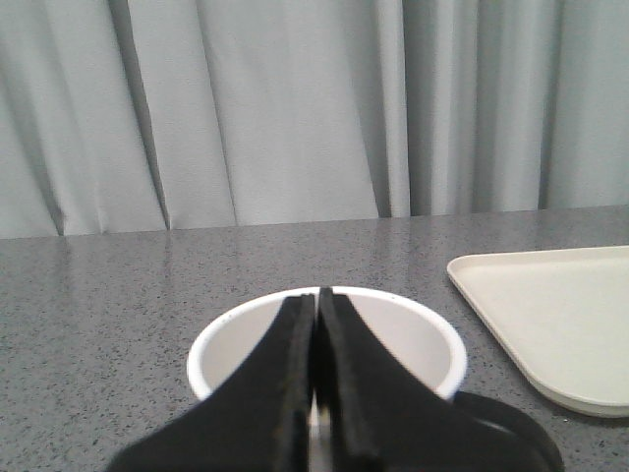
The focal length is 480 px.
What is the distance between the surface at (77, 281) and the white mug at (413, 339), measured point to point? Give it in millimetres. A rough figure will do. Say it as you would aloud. Three hundred ninety-three millimetres
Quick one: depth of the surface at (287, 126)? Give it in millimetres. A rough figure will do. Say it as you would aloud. Six hundred fifteen millimetres
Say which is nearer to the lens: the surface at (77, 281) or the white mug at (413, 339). The white mug at (413, 339)
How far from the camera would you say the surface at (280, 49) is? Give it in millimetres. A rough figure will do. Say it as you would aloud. Five hundred eighty-six millimetres
